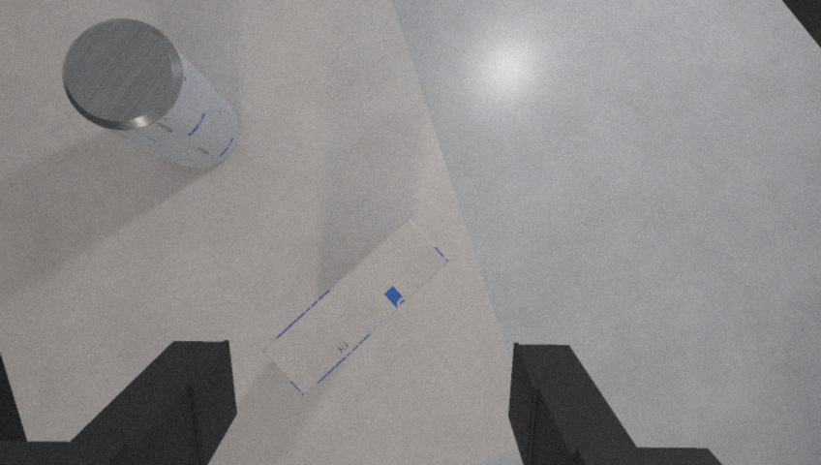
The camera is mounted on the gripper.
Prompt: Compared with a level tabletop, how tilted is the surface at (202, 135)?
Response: 90°.

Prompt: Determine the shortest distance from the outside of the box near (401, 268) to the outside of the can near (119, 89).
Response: 5.5 in.

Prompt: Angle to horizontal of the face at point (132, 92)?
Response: 0°.

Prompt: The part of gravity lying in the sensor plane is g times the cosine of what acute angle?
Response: 84°.

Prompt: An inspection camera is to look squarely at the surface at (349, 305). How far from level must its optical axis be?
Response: 90°.

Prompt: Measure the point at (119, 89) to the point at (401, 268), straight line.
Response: 7.8 in.

